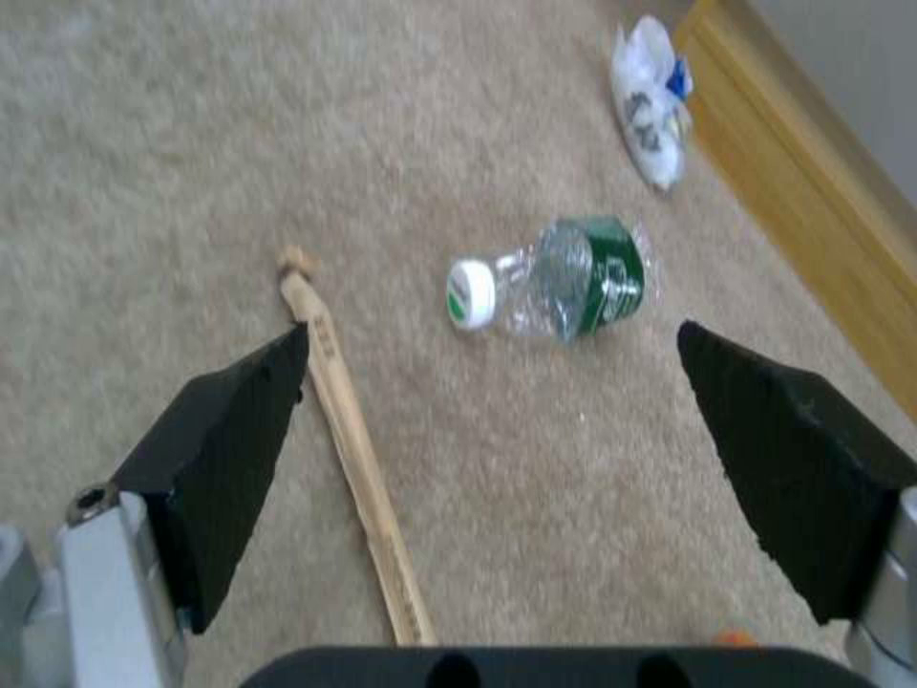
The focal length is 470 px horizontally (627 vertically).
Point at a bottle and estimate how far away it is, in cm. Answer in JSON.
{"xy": [554, 281], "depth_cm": 32.6}
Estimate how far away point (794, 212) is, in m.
0.634
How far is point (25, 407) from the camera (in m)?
0.176
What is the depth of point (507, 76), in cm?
44.7
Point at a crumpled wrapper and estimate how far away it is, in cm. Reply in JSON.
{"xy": [652, 99], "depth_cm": 50.1}
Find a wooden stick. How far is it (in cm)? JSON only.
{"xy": [358, 459], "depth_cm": 23.9}
